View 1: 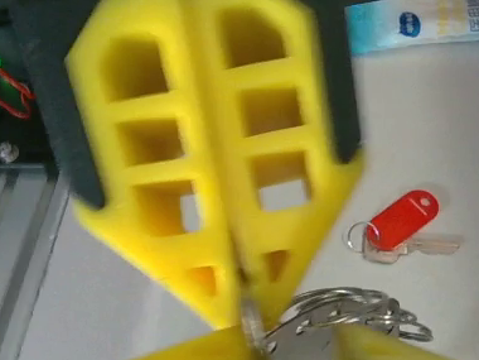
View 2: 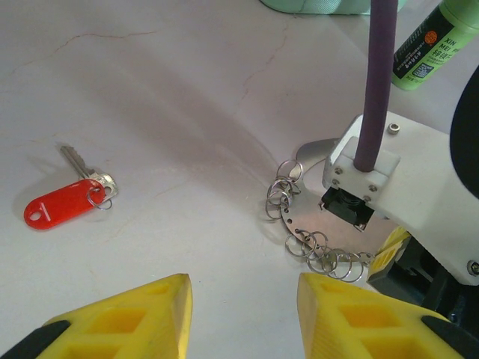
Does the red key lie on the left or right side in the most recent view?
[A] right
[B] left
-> B
